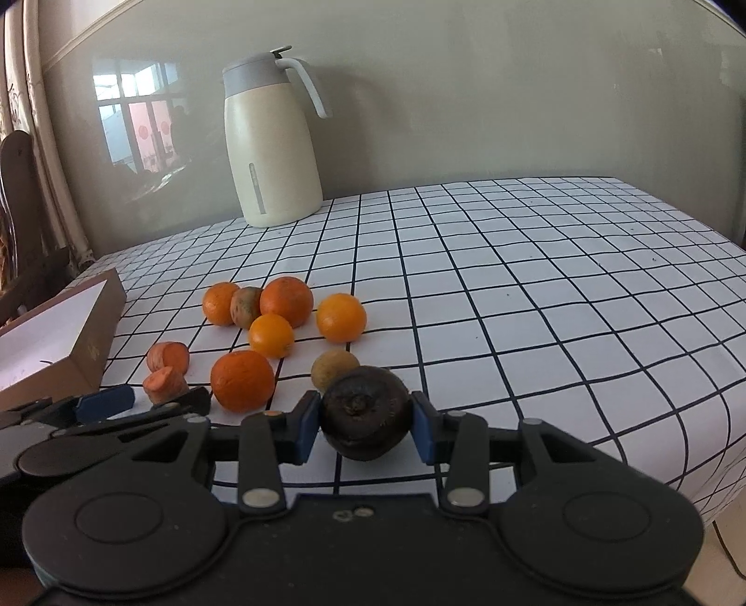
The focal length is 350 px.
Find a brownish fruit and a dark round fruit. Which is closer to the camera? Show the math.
Brownish fruit: at (332, 361), depth ≈ 19.3 cm
Dark round fruit: at (366, 407), depth ≈ 12.6 cm
Depths: 12.6 < 19.3
Closer: dark round fruit
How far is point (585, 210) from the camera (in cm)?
39.0
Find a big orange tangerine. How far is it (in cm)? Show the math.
Position in the image: (340, 314)
Edge pixels: (316, 318), (366, 318)
Span in pixels = 366 − 316 = 50 px
True span ≈ 3.4 cm
Depth = focal length × true span ÷ span in pixels = 350 × 3.4 ÷ 50 = 23.8 cm
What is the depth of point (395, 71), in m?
0.48
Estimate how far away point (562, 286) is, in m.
0.26
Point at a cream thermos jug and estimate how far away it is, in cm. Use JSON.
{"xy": [270, 150], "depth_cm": 44.3}
